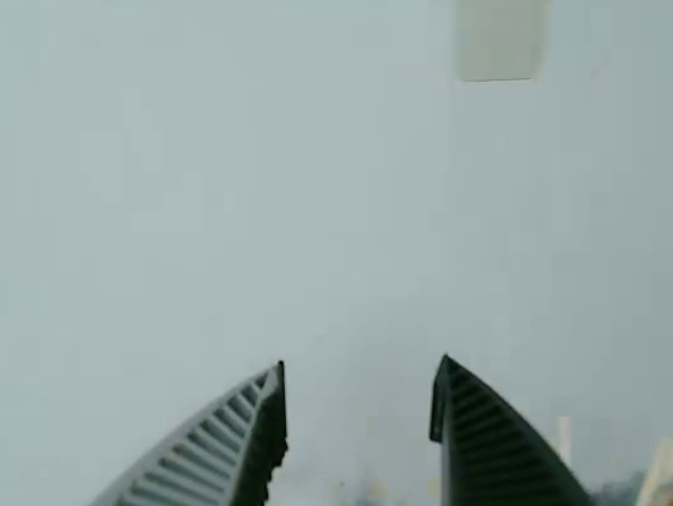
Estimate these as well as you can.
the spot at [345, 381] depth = 16 inches
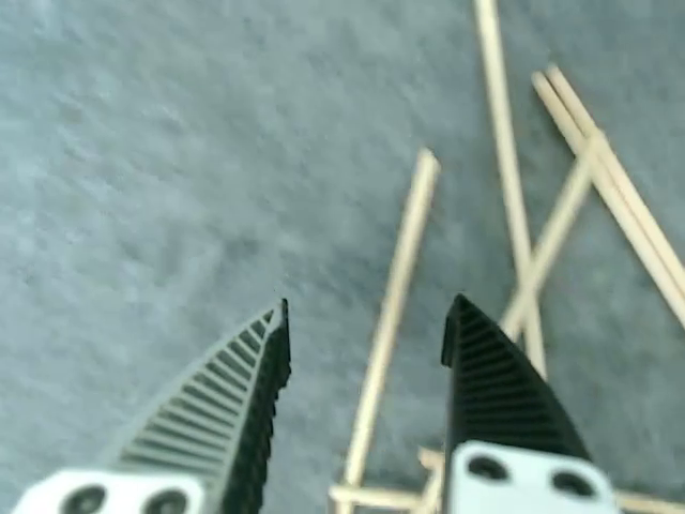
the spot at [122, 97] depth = 7 inches
